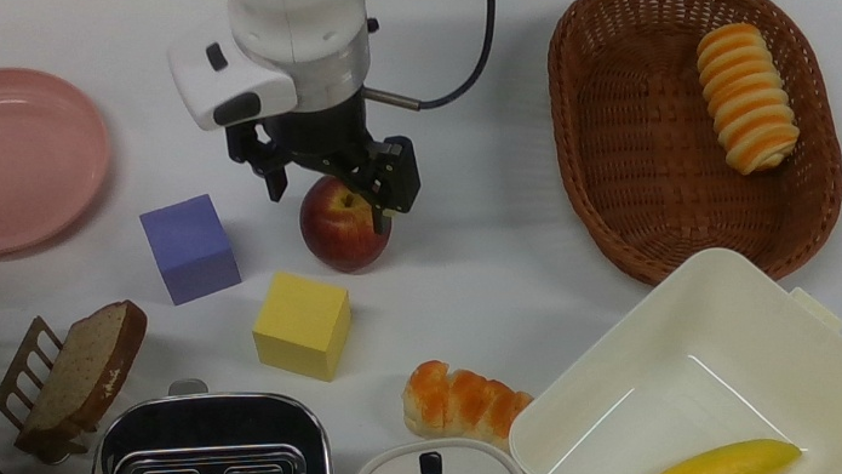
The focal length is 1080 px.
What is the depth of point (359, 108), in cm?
75.8
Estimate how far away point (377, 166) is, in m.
0.830
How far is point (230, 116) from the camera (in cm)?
70.2
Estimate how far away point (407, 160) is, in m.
0.800
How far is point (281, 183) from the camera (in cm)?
88.8
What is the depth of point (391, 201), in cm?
82.6
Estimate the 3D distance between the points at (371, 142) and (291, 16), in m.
0.163
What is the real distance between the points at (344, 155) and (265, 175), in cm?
9.2
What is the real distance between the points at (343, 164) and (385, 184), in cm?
4.5
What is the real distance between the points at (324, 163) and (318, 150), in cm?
3.7
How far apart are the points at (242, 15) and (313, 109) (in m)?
0.090
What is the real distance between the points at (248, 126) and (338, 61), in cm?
15.2
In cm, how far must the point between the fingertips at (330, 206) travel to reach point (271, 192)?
4.8
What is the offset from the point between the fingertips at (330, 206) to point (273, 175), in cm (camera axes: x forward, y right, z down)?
-2.6, -4.3, -2.1
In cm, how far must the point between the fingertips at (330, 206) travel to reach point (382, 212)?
5.6
